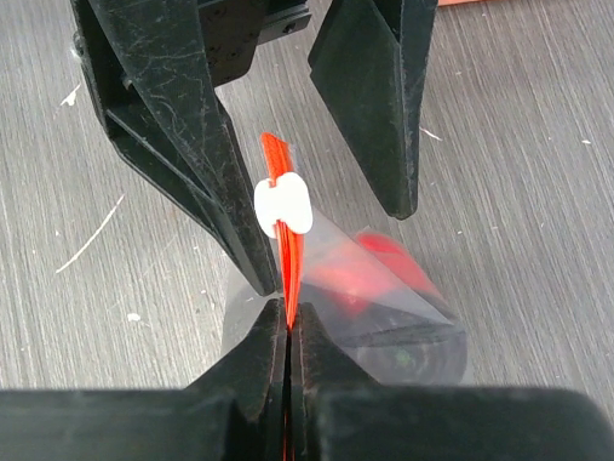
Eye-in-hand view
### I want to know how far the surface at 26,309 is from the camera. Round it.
As far as I can tell, the surface at 26,309 is 36 cm from the camera.

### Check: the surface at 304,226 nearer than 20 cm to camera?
yes

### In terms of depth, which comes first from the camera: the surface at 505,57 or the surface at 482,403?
Between the surface at 505,57 and the surface at 482,403, the one that comes first in depth is the surface at 482,403.

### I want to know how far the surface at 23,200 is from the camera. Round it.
The image puts the surface at 23,200 at a depth of 38 cm.

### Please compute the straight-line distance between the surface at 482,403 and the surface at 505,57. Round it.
The vector from the surface at 482,403 to the surface at 505,57 has a length of 42 cm.

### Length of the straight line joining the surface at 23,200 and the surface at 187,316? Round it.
From the surface at 23,200 to the surface at 187,316 it is 17 cm.

